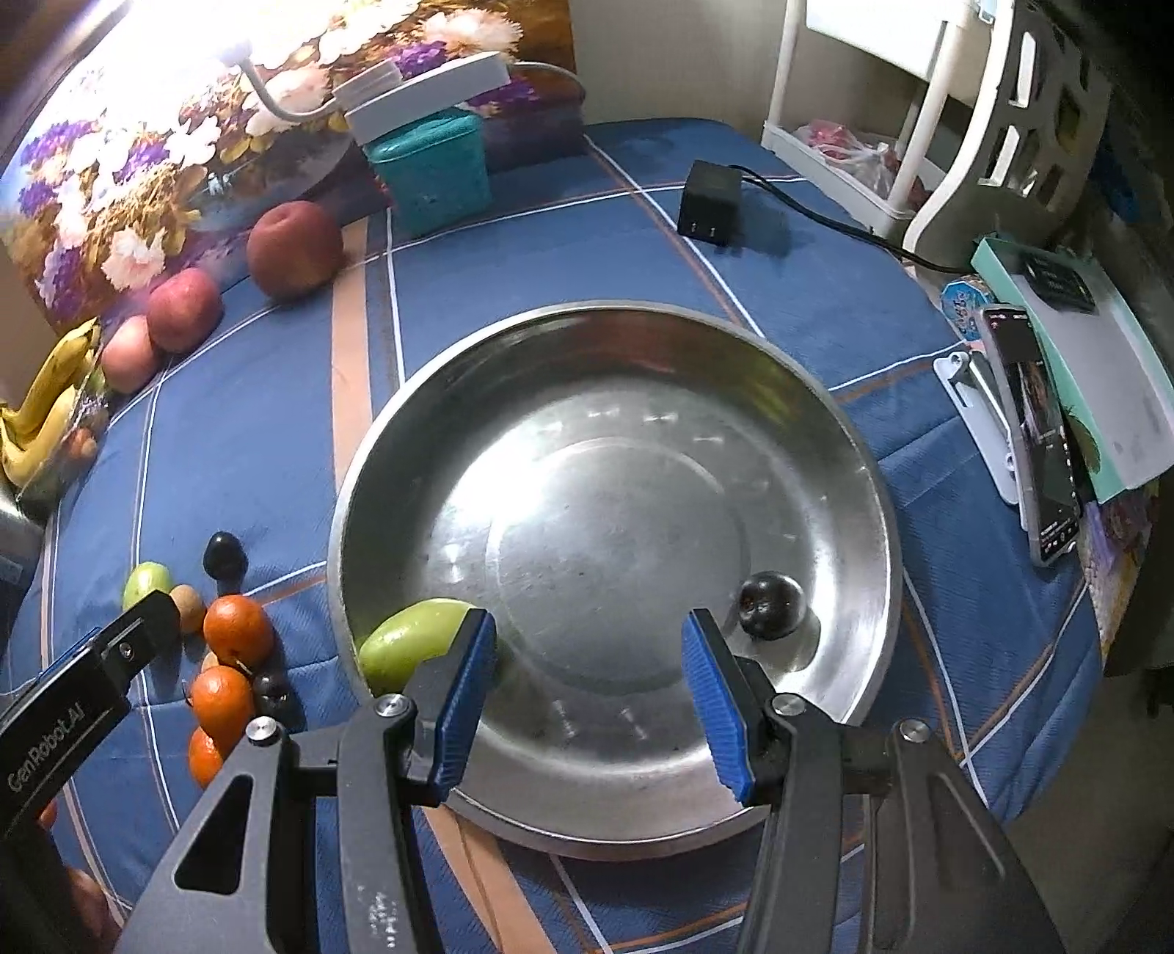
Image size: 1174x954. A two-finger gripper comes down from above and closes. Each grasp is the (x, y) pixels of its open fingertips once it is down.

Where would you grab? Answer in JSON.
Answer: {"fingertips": [[746, 553], [787, 662]]}

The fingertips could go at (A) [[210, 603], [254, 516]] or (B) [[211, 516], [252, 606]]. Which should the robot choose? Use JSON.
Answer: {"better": "A", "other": "blocked"}

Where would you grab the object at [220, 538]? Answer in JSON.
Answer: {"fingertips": [[194, 591], [269, 522]]}

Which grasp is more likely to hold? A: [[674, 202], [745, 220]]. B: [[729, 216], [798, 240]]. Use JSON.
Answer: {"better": "A", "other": "finger_hits_object"}

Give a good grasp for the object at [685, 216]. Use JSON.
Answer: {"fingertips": [[670, 202], [748, 220]]}

